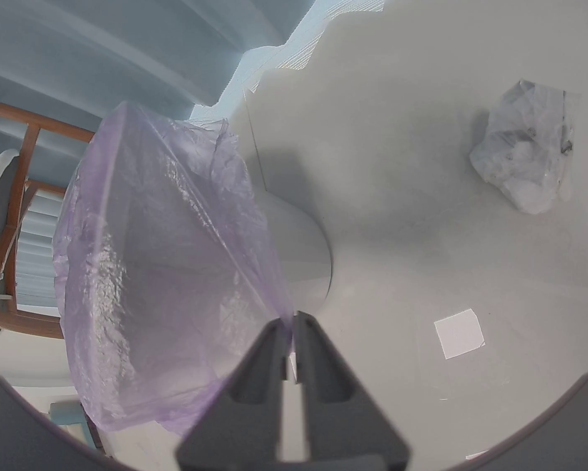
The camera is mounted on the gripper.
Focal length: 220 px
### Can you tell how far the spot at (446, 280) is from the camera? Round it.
Looks like 20 cm.

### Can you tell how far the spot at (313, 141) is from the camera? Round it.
Looks like 31 cm.

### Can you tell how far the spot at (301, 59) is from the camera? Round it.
Looks like 35 cm.

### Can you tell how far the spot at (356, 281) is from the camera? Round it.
Looks like 25 cm.

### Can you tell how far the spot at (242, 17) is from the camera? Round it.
Looks like 27 cm.

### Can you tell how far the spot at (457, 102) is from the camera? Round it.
Looks like 20 cm.

